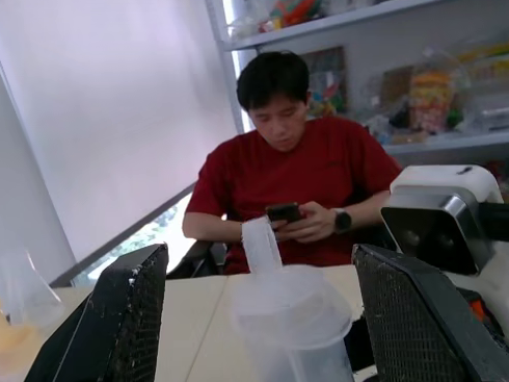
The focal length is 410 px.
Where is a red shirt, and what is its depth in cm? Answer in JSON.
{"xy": [338, 167], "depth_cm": 111.7}
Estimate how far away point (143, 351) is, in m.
0.078
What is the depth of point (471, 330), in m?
0.065
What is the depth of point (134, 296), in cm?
7.5
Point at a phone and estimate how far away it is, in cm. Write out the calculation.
Location: (287, 212)
Edge pixels: (266, 212), (300, 212)
Size in pixels = 300 − 266 = 34 px
True size ≈ 7.8 cm
Depth = focal length × true size / size in pixels = 410 × 7.8 / 34 = 94.1 cm
